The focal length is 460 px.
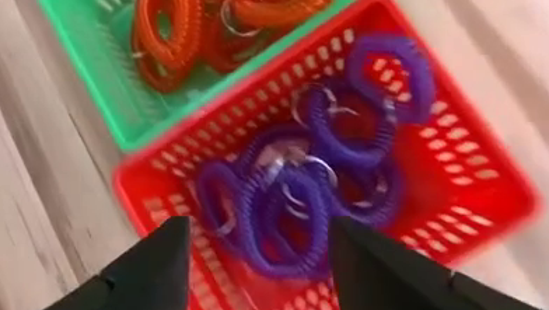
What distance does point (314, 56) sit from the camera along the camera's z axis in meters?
0.214

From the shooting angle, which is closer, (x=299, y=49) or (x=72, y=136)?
(x=299, y=49)

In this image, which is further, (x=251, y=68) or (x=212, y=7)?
(x=212, y=7)

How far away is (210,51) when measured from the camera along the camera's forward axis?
246 mm

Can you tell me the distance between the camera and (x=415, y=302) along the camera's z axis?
0.237 ft

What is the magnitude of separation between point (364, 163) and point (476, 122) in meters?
0.049

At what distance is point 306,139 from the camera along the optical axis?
8.88 inches

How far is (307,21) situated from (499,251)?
149 millimetres

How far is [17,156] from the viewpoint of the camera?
28.3cm

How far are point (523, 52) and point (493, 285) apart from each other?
0.388ft

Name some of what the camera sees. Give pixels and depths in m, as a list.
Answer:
- red basket [496,183]: 0.199 m

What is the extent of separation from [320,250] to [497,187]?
0.254ft

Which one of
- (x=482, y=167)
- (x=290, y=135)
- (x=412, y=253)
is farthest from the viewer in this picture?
(x=290, y=135)

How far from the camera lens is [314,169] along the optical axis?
0.695 feet

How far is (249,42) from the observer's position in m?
0.240

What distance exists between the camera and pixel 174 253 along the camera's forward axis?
0.267 feet

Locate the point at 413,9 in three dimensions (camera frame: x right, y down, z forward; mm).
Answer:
(74, -79, 256)

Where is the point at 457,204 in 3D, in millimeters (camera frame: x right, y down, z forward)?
(85, 23, 226)
